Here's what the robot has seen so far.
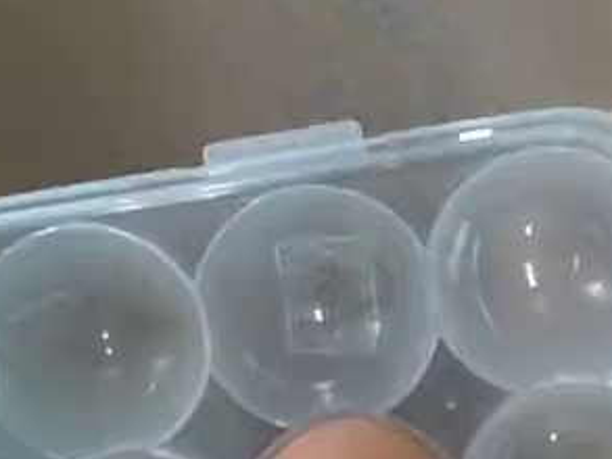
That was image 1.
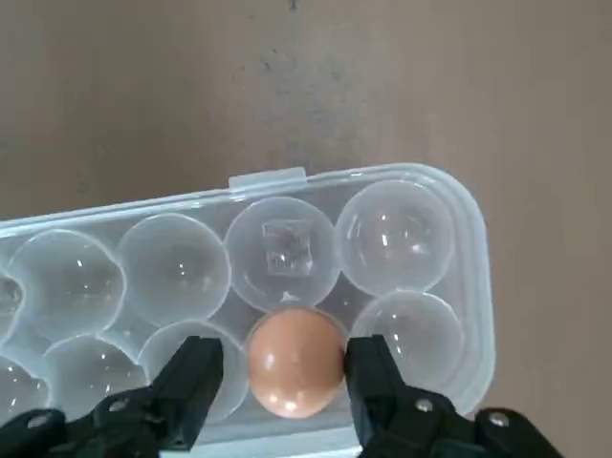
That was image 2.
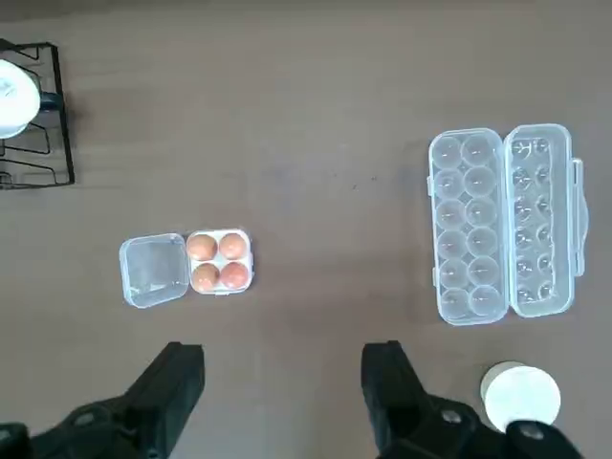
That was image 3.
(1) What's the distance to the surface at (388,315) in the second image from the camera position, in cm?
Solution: 16.8 cm
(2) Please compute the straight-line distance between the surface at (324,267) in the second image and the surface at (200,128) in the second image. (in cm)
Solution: 8.9 cm
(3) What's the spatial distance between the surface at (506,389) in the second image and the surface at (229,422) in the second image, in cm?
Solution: 14.0 cm
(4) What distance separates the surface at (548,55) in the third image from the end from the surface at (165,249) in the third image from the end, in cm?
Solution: 9.6 cm
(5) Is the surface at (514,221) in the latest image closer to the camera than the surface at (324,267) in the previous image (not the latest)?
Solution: No
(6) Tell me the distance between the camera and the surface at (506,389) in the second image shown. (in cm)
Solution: 18.9 cm
